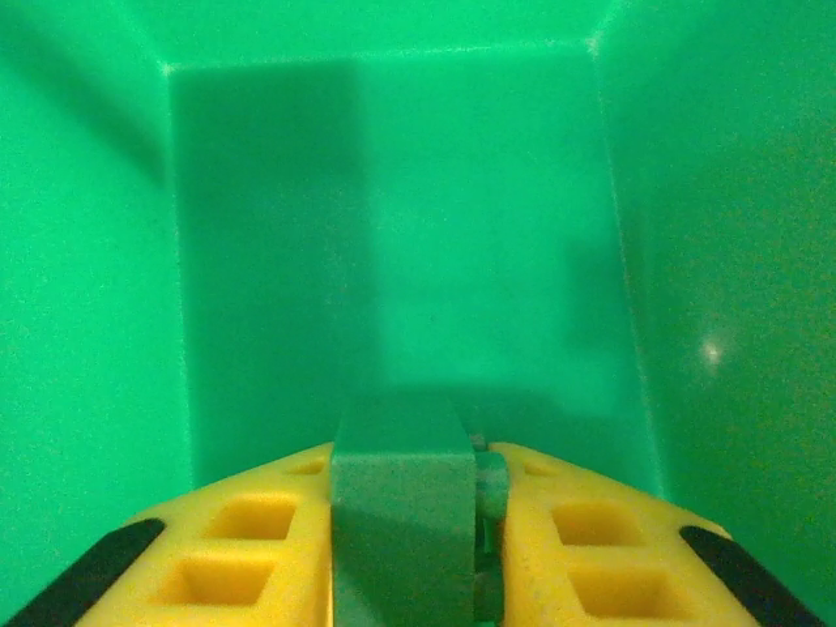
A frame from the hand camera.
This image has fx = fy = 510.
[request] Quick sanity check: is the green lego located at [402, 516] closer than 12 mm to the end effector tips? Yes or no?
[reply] no
